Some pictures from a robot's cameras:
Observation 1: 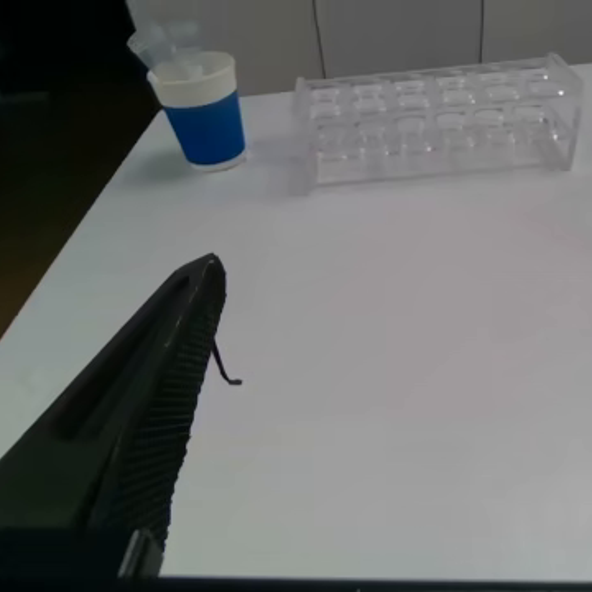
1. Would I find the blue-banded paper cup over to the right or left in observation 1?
left
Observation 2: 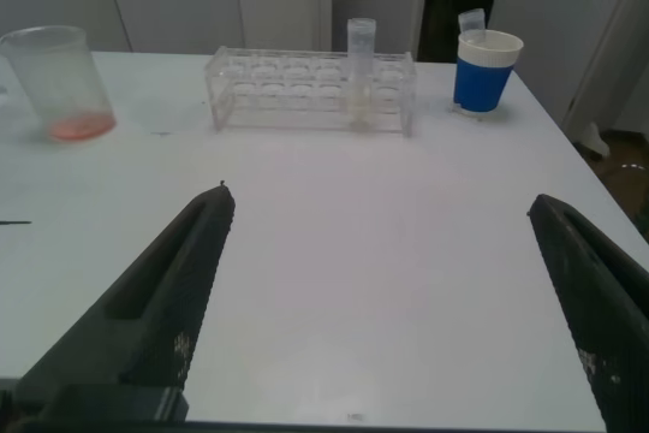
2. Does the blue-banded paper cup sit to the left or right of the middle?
right
